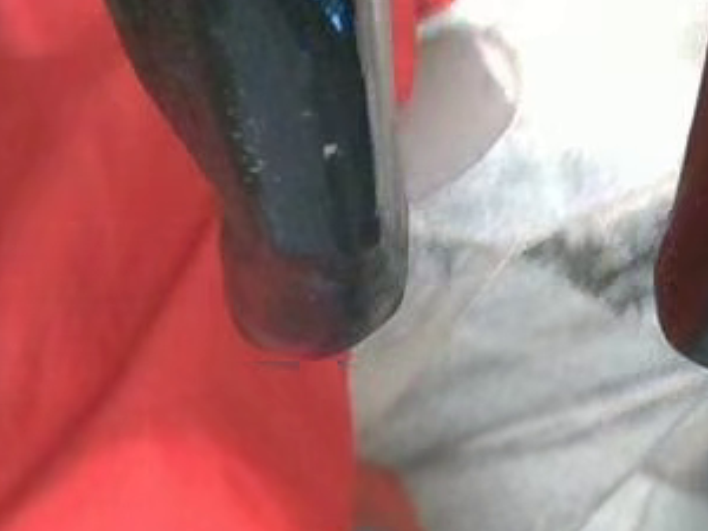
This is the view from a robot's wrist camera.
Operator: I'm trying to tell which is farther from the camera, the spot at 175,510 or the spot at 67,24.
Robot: the spot at 67,24
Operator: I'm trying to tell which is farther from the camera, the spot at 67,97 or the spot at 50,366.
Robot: the spot at 67,97
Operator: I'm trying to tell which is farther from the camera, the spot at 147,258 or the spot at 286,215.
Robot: the spot at 147,258
